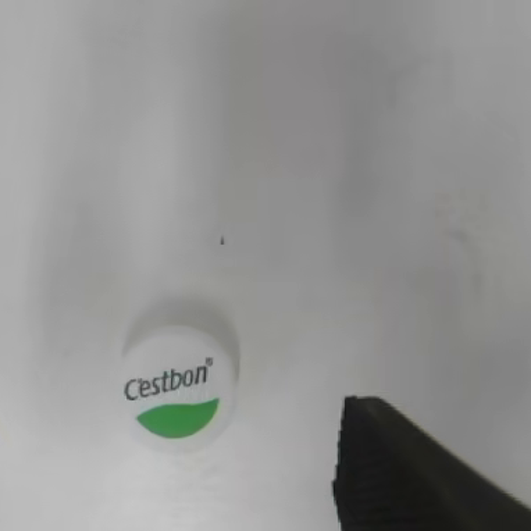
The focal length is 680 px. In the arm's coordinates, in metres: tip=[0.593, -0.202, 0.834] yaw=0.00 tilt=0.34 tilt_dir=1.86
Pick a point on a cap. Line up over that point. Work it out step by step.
Cap: pixel (180, 385)
Spot straight below the gripper: (180, 392)
Offset right in the picture ≈ 0.000 m
Offset up in the picture ≈ 0.002 m
Picture right, in the arm's axes = (cos(yaw), sin(yaw)) = (cos(0.00), sin(0.00)) = (1.000, 0.000)
Picture up, in the arm's axes = (-sin(yaw), cos(yaw)) = (0.000, 1.000)
Move = offset right * picture right + offset up * picture up = 0.000 * (1.000, 0.000) + 0.002 * (0.000, 1.000) = (0.000, 0.002) m
Target = tip + move = (0.593, -0.202) + (0.000, 0.002) = (0.593, -0.200) m
Distance to move = sqrt(0.000^2 + 0.002^2) = 0.002 m
Lined up already (within 0.02 m)? 0.002 < 0.02, so yes
